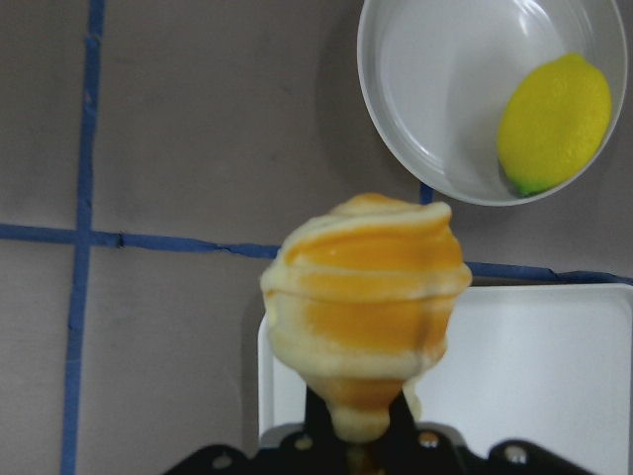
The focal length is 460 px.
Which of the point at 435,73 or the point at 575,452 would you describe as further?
the point at 575,452

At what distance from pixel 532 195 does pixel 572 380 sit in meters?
0.15

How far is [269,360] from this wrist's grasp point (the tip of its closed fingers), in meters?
0.17

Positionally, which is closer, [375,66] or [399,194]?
[375,66]

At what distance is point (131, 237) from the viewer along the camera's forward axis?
31.3 centimetres

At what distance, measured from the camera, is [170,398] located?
0.32m

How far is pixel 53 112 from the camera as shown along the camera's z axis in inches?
11.99

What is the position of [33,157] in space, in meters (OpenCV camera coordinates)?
(-0.189, -0.053, 0.304)

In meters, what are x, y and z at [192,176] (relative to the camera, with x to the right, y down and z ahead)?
(-0.087, -0.042, 0.317)

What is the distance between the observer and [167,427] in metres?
0.32

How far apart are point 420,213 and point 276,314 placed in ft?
0.17

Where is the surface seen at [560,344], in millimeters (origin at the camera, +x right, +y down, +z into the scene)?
(185, 82, 352)

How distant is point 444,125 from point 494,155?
1.70 inches

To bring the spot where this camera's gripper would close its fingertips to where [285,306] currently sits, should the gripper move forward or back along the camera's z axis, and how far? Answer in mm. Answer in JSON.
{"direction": "back", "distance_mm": 29}

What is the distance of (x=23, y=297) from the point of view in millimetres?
306

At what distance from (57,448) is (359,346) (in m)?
0.29

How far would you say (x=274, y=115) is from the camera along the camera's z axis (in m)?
0.32

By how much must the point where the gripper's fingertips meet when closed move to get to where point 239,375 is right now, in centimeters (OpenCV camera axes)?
(-6.7, 4.0, 16.5)

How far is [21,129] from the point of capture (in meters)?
0.30

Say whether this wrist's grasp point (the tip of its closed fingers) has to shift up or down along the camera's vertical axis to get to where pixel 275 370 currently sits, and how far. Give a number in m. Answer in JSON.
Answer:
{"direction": "down", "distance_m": 0.037}

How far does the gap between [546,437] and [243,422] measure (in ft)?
0.76

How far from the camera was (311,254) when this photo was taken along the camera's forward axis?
12.9 centimetres

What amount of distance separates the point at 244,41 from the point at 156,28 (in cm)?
5.9

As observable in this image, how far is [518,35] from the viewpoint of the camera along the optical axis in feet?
1.10
